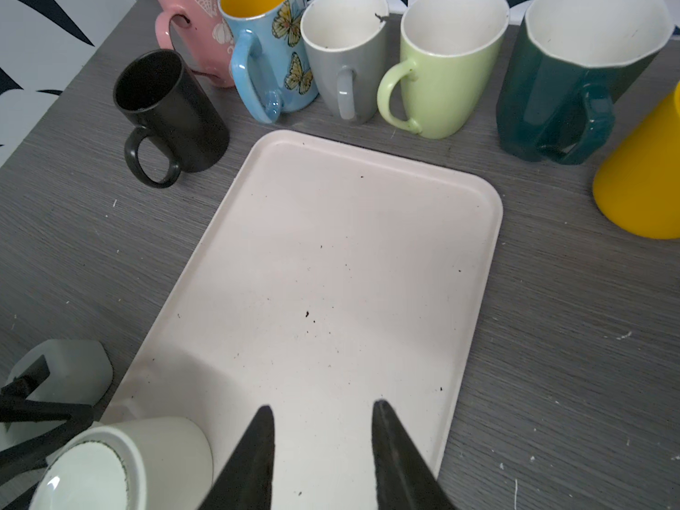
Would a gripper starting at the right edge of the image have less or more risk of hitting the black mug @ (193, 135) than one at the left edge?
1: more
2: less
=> 2
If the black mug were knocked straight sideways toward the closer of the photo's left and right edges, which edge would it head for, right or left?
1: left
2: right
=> 1
